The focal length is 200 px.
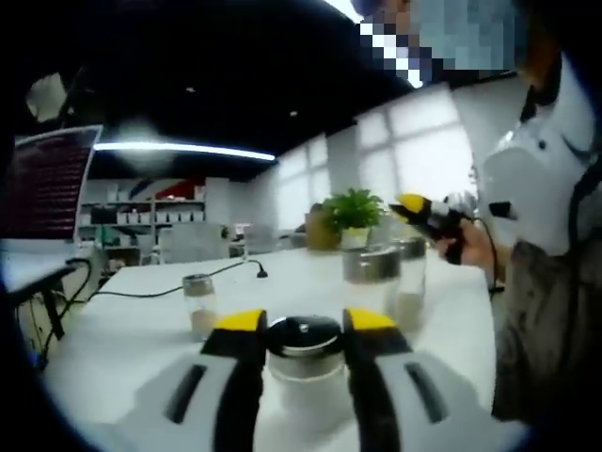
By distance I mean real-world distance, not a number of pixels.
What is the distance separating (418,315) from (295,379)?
7.97 inches

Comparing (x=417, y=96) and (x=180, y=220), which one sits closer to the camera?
(x=417, y=96)

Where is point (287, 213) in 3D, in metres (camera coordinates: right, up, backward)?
(-0.406, 0.235, -4.467)

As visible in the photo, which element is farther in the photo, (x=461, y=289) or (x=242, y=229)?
(x=242, y=229)

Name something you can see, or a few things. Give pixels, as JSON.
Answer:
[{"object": "table", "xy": [140, 320]}]

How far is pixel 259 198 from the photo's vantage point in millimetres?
5463

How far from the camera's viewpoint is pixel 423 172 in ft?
7.135

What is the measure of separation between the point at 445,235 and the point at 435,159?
2386mm

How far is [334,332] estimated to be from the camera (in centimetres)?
9.2

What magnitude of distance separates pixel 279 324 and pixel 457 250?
34.6cm

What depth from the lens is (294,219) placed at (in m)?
4.282

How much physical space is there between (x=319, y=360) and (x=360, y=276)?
3.43 inches

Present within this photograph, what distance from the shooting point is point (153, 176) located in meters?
3.943

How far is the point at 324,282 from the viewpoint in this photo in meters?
0.502

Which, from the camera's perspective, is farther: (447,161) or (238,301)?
(447,161)

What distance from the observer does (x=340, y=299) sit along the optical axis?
1.202ft

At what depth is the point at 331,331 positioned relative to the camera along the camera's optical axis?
0.093 metres

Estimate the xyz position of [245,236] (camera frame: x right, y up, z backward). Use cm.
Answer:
(-88.7, -19.5, -279.8)
